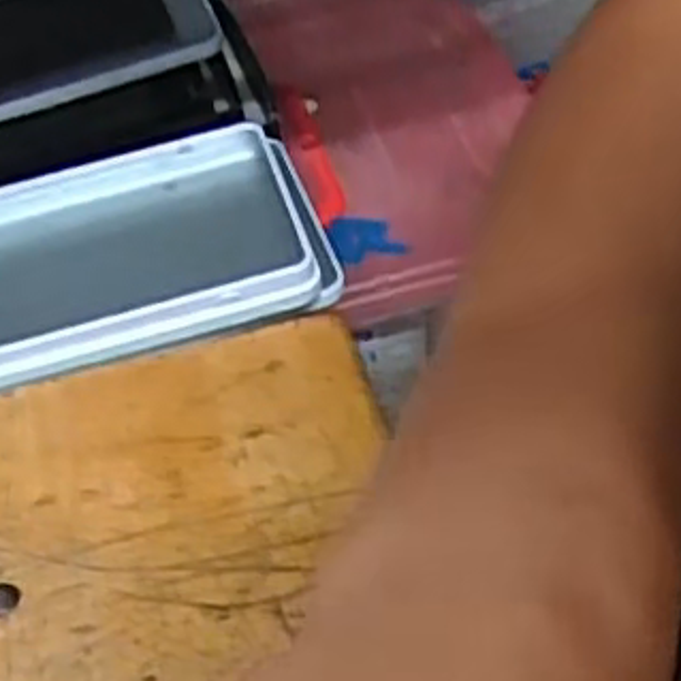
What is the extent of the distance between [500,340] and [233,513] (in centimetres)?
12.7

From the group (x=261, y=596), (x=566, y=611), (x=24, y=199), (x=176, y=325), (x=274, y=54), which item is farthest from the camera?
(x=274, y=54)

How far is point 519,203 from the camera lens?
0.892ft

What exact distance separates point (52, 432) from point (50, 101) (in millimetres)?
144

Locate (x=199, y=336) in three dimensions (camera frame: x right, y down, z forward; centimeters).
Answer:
(-4.5, -0.1, 38.9)

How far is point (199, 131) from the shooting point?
454 millimetres

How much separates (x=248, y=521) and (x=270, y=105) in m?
0.24

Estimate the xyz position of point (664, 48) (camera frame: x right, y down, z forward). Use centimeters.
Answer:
(7.3, -6.5, 28.7)

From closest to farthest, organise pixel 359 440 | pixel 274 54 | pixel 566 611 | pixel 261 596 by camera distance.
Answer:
1. pixel 566 611
2. pixel 261 596
3. pixel 359 440
4. pixel 274 54

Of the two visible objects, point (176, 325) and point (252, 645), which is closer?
point (252, 645)

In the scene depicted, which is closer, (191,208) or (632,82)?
(632,82)

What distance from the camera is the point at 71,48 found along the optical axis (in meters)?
0.48

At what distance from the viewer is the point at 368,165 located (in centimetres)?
50.5

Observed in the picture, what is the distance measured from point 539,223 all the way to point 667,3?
0.07 metres

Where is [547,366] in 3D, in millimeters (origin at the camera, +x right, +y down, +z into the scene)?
(38, 5, 231)

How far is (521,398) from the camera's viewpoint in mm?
223

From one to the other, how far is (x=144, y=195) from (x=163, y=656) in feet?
0.66

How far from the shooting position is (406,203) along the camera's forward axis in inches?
19.23

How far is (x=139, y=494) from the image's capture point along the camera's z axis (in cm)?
34.5

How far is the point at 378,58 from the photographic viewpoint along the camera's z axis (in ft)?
1.80

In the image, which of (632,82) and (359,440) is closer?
(632,82)

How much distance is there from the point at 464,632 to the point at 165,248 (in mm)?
304

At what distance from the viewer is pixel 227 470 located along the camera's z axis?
349 millimetres
